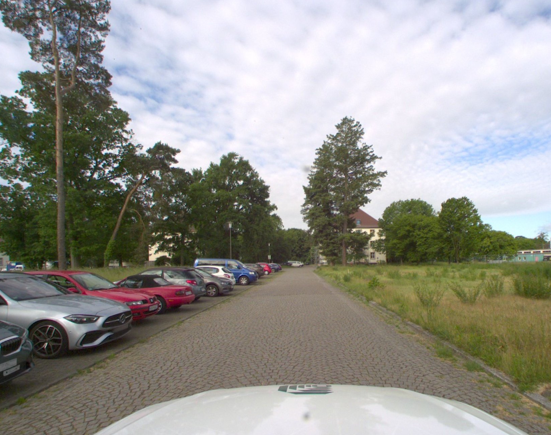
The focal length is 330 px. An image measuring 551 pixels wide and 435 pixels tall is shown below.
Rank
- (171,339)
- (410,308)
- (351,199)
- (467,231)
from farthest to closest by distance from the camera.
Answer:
(351,199)
(467,231)
(410,308)
(171,339)

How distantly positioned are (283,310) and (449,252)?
169ft

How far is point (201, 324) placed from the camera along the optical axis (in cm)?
835

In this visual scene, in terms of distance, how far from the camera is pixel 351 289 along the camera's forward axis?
1664cm

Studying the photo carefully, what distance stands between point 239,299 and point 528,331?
11586 mm

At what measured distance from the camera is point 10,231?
6374 centimetres

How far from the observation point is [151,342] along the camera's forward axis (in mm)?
6784

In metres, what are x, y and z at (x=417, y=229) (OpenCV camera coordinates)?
(28.94, 2.38, 64.06)

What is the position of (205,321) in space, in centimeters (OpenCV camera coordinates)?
(-190, 284, 885)

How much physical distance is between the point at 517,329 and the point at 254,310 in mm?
7253

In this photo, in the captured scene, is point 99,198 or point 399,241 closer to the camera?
point 99,198

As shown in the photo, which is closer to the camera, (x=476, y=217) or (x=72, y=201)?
(x=72, y=201)

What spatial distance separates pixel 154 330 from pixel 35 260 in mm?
70780

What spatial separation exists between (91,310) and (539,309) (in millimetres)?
10795

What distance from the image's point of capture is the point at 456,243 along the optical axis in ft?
170

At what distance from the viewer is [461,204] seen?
166 ft

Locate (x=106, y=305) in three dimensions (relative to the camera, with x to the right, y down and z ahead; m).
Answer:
(-3.22, 1.68, 6.39)

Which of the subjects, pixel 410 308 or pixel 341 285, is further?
pixel 341 285

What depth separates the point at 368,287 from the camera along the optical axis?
1488 cm

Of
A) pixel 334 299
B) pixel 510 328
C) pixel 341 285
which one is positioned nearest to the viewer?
pixel 510 328

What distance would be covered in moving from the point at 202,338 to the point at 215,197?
68938 millimetres

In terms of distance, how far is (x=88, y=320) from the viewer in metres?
5.91

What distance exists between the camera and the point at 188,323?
8.89 meters
